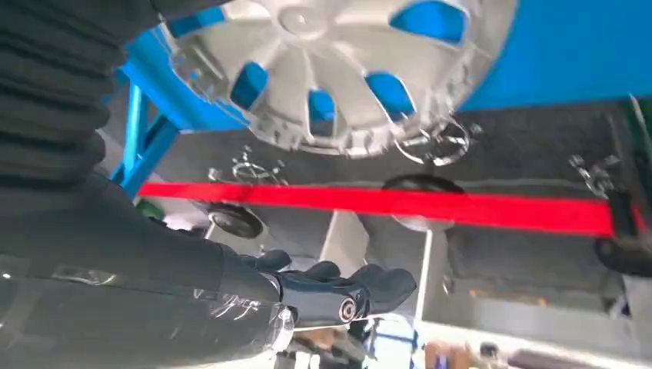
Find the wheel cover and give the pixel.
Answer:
(338, 68)

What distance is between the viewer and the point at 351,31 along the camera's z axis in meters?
0.347

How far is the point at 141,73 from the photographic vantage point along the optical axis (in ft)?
1.620
